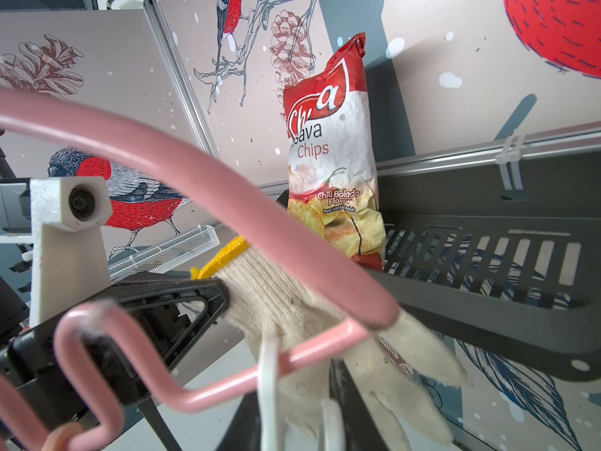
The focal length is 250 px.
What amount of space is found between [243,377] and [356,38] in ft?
0.938

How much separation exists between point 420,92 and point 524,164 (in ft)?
0.488

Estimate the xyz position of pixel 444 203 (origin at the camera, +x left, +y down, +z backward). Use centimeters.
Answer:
(-15.2, -2.1, -26.8)

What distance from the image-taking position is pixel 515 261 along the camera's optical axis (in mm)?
204

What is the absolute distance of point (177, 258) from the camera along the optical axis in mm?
711

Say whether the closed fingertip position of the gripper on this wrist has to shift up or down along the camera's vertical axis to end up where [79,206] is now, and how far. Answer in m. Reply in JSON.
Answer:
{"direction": "up", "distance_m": 0.061}

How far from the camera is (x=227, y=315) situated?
16.1cm

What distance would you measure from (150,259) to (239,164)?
1.137 feet

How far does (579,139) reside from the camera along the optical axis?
179 mm

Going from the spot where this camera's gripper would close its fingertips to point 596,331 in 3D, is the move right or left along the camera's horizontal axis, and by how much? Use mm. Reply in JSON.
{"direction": "right", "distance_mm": 143}

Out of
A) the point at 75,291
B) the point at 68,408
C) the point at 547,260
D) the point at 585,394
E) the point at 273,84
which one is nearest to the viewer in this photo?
the point at 68,408

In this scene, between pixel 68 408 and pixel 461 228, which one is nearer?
pixel 68 408

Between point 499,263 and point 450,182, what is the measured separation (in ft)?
0.263

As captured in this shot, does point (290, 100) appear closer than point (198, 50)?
Yes

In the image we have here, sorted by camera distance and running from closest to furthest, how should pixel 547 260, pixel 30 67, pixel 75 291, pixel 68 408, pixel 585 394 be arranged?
pixel 68 408 < pixel 75 291 < pixel 547 260 < pixel 585 394 < pixel 30 67

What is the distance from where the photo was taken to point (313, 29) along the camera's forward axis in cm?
37.3

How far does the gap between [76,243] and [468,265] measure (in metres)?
0.301

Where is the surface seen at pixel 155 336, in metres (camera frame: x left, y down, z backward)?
(0.094, 0.067, -0.164)

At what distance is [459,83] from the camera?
0.268 m

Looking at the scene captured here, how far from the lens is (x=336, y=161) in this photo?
267mm

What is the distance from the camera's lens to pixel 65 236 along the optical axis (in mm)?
156

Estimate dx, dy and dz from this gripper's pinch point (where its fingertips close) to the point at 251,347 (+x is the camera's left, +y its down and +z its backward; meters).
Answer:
(0.033, 0.025, -0.070)

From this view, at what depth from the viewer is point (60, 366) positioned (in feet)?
0.439

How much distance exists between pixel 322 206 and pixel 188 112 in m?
0.661

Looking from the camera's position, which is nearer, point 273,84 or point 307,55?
point 307,55

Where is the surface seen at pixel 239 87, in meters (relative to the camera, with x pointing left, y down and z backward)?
(0.140, -0.293, -0.572)

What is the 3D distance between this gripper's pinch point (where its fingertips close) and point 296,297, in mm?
58
